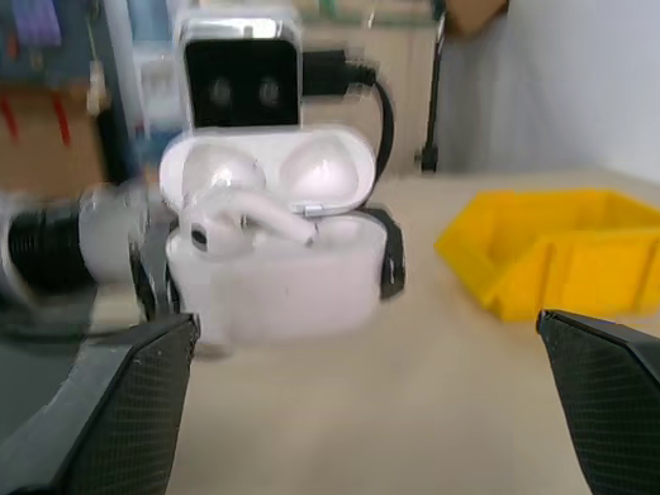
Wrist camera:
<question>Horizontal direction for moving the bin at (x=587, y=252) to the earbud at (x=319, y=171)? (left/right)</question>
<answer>left</answer>
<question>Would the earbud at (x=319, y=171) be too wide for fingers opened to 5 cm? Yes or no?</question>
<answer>No</answer>
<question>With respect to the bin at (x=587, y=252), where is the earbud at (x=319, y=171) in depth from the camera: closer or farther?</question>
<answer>closer</answer>
